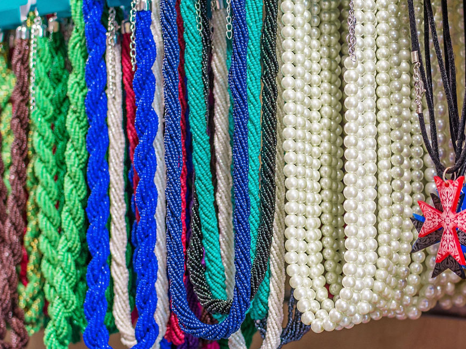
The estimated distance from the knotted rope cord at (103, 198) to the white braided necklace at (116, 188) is 1.2 cm.
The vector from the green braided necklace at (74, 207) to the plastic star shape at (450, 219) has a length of 25.7 cm.
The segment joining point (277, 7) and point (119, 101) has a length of 13.2 cm.
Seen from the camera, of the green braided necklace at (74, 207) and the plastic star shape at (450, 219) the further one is the green braided necklace.
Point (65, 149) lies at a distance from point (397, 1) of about 24.9 cm.
